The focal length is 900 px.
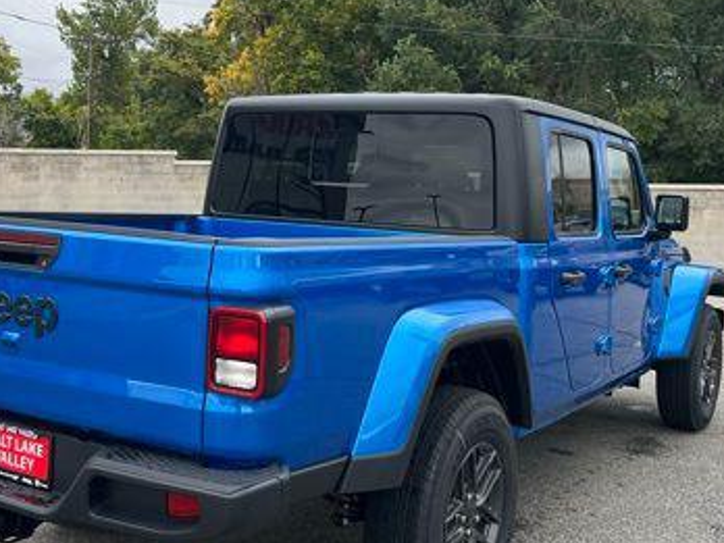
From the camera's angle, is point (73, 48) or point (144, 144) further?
point (73, 48)

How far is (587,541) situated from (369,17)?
33.8 m

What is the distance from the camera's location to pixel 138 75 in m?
49.4

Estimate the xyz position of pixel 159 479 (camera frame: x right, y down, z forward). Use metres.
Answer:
(-0.52, 0.53, 2.31)

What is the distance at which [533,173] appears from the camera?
366 cm

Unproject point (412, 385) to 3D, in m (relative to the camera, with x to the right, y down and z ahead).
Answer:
(0.15, 0.34, 2.73)

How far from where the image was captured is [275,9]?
123 ft

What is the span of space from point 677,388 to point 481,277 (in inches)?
119

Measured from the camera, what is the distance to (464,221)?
373 centimetres

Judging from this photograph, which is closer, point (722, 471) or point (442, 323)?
point (442, 323)

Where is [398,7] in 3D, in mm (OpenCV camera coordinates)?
(1326, -9704, 32524)

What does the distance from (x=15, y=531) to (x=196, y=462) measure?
0.85 m

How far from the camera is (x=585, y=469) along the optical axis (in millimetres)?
5088

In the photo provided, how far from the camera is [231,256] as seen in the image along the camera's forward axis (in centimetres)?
228

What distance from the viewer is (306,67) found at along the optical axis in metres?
35.2

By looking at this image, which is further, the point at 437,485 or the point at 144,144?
the point at 144,144

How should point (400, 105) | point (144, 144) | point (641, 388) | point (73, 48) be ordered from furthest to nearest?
point (73, 48) > point (144, 144) > point (641, 388) > point (400, 105)

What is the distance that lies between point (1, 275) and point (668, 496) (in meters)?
3.51

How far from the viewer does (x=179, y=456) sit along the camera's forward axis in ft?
7.94

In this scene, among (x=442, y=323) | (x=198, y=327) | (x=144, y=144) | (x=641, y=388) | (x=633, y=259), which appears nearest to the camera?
(x=198, y=327)

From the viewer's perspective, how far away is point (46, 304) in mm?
2569

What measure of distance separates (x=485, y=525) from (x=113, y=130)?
49.5 metres

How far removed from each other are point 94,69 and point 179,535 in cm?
5690
